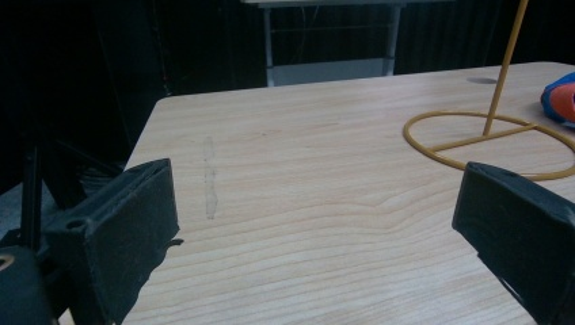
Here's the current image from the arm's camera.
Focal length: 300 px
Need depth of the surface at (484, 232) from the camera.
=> around 0.081 meters
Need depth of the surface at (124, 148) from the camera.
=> around 1.301 meters
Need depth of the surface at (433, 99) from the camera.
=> around 0.435 meters
